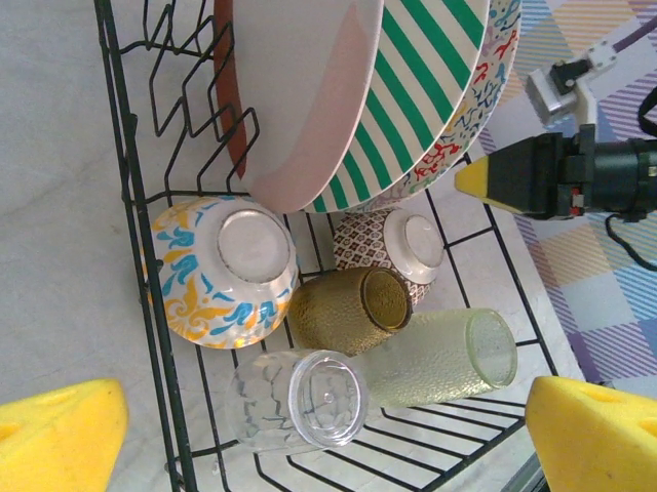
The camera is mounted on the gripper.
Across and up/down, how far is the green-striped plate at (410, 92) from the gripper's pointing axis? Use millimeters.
The sideways and vertical offset from the gripper's axis to the green-striped plate at (410, 92) is 56 millimeters to the right and 49 millimeters up.
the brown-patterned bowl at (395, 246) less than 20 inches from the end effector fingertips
yes
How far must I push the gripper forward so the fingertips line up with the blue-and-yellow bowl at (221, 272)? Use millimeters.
The blue-and-yellow bowl at (221, 272) is 153 millimeters ahead.
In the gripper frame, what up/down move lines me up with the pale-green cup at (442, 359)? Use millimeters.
The up/down offset of the pale-green cup at (442, 359) from the tool axis, in the gripper's frame, is 127 millimeters down.
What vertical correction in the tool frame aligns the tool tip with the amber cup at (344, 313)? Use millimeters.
The TCP, moving up or down in the gripper's frame to center on the amber cup at (344, 313), needs to go 98 millimeters down.
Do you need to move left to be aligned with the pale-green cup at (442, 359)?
no
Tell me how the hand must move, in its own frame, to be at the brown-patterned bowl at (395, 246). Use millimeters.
It's 64 millimeters to the right, 84 millimeters down and 253 millimeters forward in the gripper's frame.
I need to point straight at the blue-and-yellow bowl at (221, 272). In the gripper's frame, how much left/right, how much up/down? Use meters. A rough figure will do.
The sideways and vertical offset from the gripper's axis to the blue-and-yellow bowl at (221, 272) is 0.06 meters to the left and 0.05 meters down.
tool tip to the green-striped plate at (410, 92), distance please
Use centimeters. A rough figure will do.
The green-striped plate at (410, 92) is 22 centimeters away.
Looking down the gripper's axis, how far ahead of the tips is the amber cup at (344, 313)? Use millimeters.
Approximately 173 millimeters.
